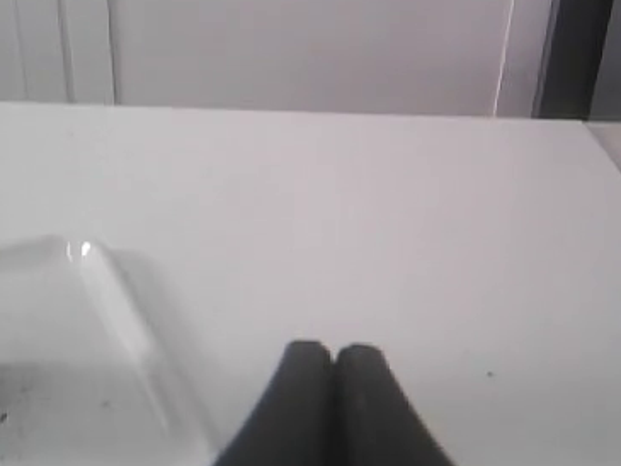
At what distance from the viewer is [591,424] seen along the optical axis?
16.06 inches

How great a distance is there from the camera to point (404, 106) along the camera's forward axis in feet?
3.268

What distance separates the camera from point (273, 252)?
1.753 ft

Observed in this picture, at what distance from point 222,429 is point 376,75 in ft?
2.140

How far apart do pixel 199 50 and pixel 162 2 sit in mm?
69

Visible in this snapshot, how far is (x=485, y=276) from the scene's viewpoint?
0.516 metres

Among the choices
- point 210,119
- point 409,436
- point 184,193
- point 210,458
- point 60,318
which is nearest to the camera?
point 409,436

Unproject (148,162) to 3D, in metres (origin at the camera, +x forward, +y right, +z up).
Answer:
(0.643, -0.123, 0.054)

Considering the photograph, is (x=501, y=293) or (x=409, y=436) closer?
(x=409, y=436)

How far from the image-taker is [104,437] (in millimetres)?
394

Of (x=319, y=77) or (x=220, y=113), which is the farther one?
(x=319, y=77)

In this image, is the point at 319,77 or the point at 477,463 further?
the point at 319,77

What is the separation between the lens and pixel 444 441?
396 millimetres

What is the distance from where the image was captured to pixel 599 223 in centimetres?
57.4

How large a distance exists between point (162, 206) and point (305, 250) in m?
0.113

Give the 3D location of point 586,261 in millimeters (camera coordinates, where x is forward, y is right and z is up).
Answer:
(533, 176, -18)

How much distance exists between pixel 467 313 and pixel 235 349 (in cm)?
13.4

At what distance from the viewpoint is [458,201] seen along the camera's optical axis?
1.956ft

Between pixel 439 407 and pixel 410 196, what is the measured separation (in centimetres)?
21.8

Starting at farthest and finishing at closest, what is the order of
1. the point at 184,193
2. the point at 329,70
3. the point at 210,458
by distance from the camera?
the point at 329,70
the point at 184,193
the point at 210,458

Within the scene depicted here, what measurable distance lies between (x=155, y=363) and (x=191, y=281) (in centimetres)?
8.0

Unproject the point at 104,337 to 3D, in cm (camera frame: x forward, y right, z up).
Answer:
(45.7, -11.0, -5.5)

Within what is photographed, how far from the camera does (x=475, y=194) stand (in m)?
0.607
